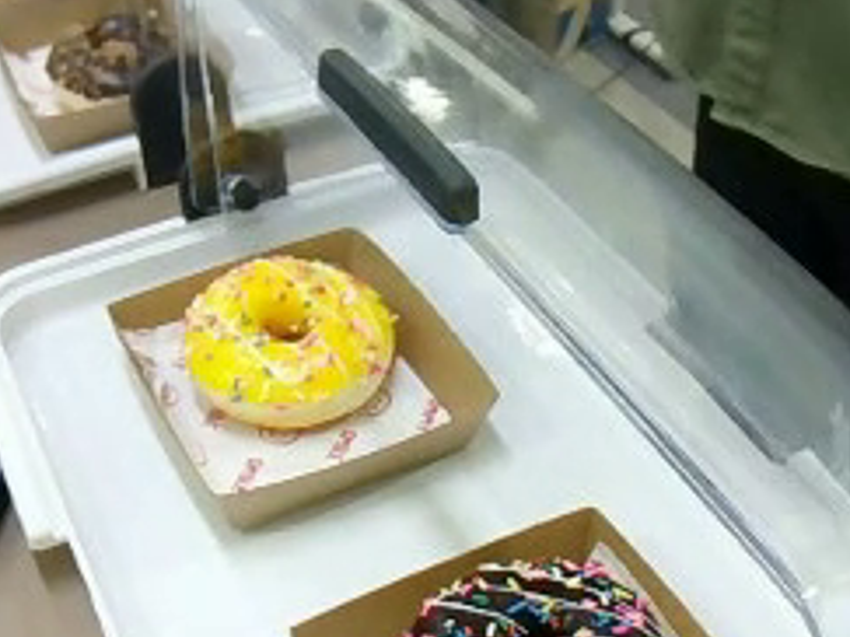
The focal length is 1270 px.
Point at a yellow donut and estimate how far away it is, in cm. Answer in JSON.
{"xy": [288, 337], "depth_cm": 56.9}
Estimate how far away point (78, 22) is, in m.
0.867
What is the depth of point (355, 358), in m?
0.545
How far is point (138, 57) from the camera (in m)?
0.766
